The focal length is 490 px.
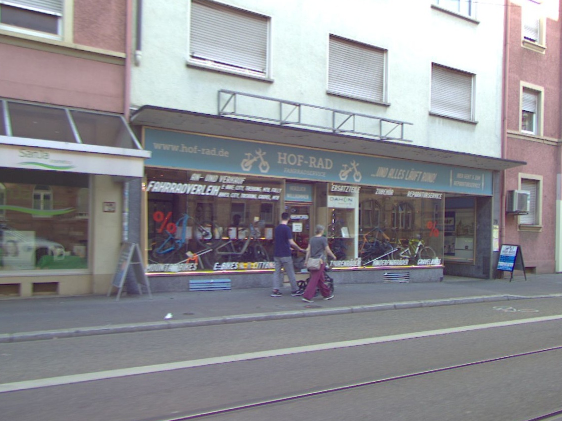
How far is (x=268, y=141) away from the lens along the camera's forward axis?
12401mm

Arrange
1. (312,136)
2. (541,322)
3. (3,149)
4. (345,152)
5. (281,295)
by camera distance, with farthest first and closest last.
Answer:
(345,152) > (312,136) > (281,295) > (541,322) > (3,149)

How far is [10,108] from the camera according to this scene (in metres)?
9.00

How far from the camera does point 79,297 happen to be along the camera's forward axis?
925 centimetres

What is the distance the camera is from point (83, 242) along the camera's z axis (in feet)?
36.1

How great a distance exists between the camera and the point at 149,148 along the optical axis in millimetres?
10705

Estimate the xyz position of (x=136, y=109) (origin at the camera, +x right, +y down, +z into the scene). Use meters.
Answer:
(-2.93, -1.97, 9.96)

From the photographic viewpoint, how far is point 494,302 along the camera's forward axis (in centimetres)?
1103

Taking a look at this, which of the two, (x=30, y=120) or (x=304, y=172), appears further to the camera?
(x=304, y=172)

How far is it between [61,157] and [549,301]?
10.7m

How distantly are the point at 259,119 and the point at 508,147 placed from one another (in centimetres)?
1052

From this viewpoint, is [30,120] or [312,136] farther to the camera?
[312,136]

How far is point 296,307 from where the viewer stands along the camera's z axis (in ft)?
30.2

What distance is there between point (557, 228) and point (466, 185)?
5.69 meters

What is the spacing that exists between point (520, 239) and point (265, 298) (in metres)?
12.5

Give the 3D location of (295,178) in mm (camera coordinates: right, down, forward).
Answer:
(362, -820, 13337)

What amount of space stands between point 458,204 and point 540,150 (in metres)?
3.89

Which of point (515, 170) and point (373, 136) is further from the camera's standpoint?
point (515, 170)

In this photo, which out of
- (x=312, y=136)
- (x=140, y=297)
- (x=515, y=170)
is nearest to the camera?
(x=140, y=297)

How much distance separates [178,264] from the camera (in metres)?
11.0

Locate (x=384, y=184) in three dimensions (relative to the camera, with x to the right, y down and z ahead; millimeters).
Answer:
(3024, -713, 14681)

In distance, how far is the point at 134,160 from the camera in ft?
29.7

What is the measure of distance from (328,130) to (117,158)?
17.6ft
